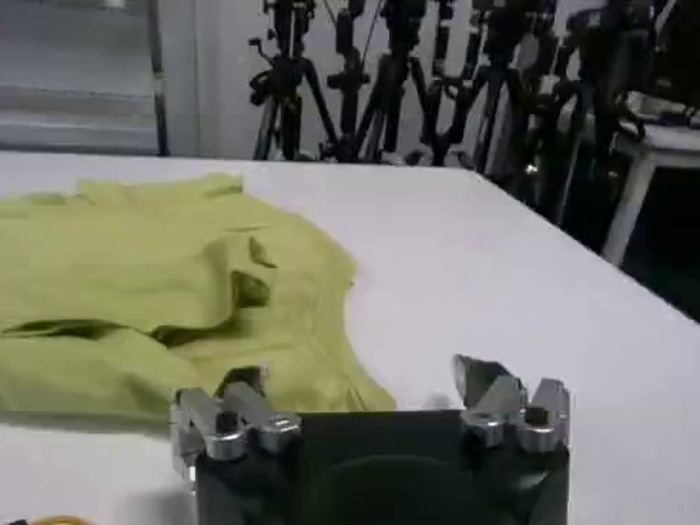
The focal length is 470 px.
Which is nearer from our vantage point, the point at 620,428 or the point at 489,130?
the point at 620,428

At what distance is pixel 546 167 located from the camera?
125.9cm

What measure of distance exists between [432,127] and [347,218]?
940mm

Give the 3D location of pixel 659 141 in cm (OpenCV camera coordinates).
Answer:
(77.9, -30.3, 117.6)

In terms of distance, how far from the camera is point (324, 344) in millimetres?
255

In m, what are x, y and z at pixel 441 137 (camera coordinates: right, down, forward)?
(0.260, -0.354, 1.348)

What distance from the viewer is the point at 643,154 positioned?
1190mm

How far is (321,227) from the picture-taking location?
1.365ft

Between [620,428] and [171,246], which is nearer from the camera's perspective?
[620,428]

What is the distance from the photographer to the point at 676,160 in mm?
1179

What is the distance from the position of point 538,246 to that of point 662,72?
1357mm

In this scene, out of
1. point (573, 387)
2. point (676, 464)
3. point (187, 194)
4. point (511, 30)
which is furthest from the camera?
point (511, 30)

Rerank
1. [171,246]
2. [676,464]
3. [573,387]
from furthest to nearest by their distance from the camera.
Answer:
[171,246]
[573,387]
[676,464]

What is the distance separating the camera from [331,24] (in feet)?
4.730

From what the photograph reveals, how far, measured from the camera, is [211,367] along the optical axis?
0.228 m

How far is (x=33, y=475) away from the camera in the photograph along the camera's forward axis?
0.564ft

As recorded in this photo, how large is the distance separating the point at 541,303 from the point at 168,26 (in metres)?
1.229

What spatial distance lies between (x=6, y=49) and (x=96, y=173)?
996mm

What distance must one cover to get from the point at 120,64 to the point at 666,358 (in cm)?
137.2

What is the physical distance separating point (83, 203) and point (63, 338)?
234 millimetres

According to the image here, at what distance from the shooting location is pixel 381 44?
4.505ft

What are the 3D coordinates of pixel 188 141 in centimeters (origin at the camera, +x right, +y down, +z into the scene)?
(-43.9, -32.7, 129.5)

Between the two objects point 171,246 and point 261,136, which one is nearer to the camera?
point 171,246
